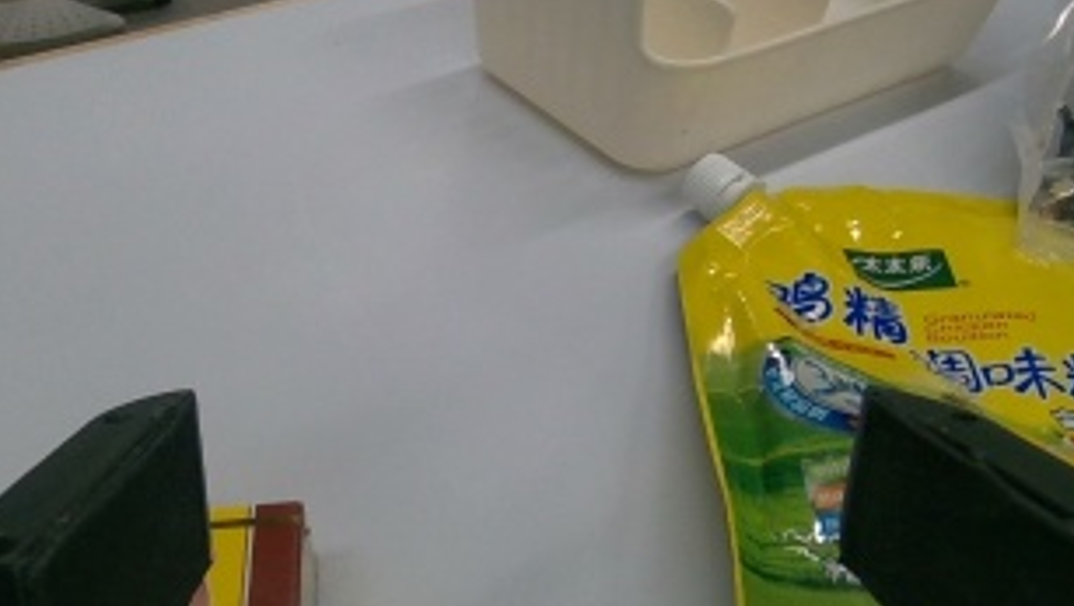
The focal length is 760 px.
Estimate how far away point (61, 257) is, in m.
0.27
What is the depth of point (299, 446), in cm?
21.0
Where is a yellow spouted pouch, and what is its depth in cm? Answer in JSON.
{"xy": [855, 285], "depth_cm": 24.0}
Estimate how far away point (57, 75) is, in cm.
36.7
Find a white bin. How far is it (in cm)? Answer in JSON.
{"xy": [725, 71], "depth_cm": 26.6}
